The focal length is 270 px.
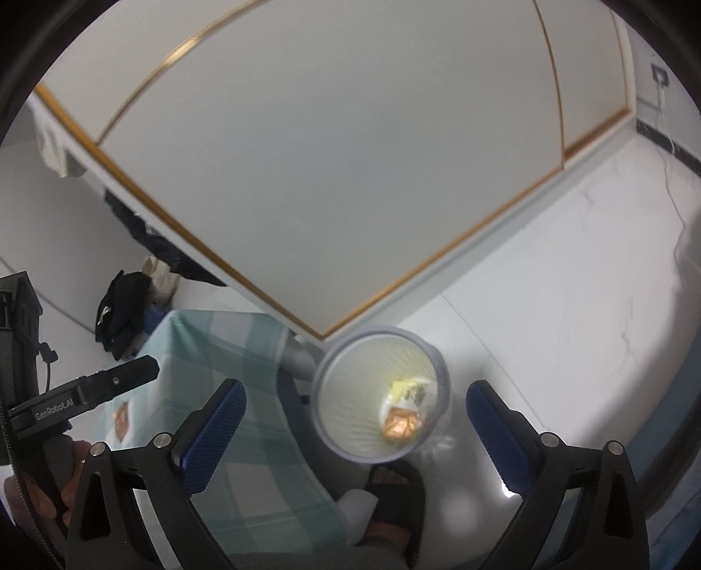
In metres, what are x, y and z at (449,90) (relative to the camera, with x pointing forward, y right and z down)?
(0.295, 0.137, -0.320)

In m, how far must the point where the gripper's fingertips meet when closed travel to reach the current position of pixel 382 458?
0.235

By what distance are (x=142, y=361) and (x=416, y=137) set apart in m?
0.427

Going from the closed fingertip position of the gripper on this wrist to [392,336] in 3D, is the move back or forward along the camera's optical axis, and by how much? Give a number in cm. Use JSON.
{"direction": "forward", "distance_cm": 27.8}

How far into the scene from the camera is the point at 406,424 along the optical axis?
49.1 cm

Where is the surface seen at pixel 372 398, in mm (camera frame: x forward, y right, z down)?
(528, 30, 196)

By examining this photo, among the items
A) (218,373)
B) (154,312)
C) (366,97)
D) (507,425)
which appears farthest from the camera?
(154,312)

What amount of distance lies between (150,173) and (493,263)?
700mm

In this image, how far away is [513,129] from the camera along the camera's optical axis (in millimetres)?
377

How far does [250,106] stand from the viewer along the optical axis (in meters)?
0.234

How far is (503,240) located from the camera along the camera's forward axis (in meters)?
0.603

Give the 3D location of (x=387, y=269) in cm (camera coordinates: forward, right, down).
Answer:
(52.2, 5.7, -6.4)

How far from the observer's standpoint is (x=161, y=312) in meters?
1.352

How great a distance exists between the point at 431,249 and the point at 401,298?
0.129 meters

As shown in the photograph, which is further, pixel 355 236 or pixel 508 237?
pixel 508 237

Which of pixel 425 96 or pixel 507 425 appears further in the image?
pixel 425 96

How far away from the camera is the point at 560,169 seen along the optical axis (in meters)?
0.493

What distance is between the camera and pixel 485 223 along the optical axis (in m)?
0.533

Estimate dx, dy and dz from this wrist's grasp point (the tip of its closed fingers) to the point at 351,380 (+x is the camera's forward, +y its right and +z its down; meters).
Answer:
(0.338, -0.012, 0.102)

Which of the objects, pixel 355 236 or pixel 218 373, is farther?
pixel 355 236

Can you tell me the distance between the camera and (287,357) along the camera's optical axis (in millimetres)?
551

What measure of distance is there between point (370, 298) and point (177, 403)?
0.413 metres

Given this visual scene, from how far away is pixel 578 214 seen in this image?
0.521m

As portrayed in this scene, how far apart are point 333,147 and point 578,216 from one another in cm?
66.0

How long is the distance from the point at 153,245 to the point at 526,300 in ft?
2.686

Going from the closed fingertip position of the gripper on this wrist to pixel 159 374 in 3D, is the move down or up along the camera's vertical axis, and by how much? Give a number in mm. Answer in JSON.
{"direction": "down", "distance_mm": 58}

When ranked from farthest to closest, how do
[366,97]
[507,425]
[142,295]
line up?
[142,295] > [366,97] > [507,425]
